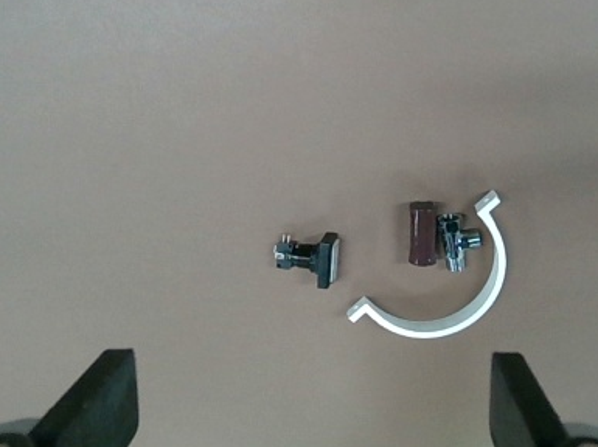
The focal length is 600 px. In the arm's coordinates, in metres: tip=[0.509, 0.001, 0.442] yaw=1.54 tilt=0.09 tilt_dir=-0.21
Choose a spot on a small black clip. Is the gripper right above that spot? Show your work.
Small black clip: at (309, 255)
Going straight down, the gripper lands at: (348, 140)
Error right in the image ≈ -0.041 m
Error up in the image ≈ -0.115 m
Image right, in the arm's axes = (cos(yaw), sin(yaw)) = (cos(1.54), sin(1.54)) = (0.031, 1.000)
Image up, in the arm's axes = (-sin(yaw), cos(yaw)) = (-1.000, 0.031)
Move = error right × image right + error up × image up = -0.041 × (0.031, 1.000) + (-0.115) × (-1.000, 0.031) = (0.114, -0.045) m
Goal = tip + move = (0.509, 0.001) + (0.114, -0.045) = (0.623, -0.044) m
Length of the move = √(0.114² + (-0.045)²) = 0.123 m
Lined up (within 0.02 m)? 0.123 ≥ 0.02, so no
